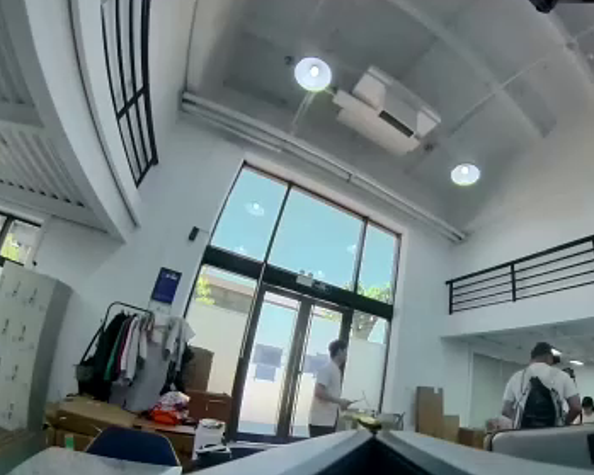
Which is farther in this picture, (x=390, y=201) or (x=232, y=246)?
(x=390, y=201)

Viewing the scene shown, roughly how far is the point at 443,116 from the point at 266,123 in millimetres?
2999

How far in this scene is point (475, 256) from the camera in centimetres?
435.7

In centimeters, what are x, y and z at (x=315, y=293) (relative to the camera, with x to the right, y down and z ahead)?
(28.3, 89.3, 409.9)

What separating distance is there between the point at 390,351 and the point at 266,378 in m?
2.170

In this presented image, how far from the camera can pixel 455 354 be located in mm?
4143

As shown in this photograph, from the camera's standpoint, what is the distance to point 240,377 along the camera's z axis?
10.845 feet

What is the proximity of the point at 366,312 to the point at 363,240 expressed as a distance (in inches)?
54.40

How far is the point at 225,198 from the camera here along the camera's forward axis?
4.145 meters

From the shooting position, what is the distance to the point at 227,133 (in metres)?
4.553

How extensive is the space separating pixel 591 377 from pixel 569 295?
11.360ft

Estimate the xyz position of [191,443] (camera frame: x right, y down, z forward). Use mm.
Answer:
(-993, 1615, 1726)

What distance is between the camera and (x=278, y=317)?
12.590 ft

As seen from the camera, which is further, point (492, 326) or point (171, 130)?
point (171, 130)

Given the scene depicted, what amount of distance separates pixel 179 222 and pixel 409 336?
4.112 m

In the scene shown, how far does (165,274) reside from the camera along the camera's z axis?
3.357 metres

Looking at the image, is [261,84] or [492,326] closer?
[492,326]

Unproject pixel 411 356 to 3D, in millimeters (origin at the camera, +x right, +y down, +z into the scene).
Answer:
(1955, 2061, 3857)

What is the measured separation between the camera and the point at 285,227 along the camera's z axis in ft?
14.625

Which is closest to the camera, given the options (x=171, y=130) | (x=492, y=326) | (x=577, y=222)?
(x=577, y=222)

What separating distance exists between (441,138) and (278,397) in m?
5.332

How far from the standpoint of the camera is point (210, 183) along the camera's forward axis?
4100mm

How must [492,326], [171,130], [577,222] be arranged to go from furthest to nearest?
[171,130]
[492,326]
[577,222]
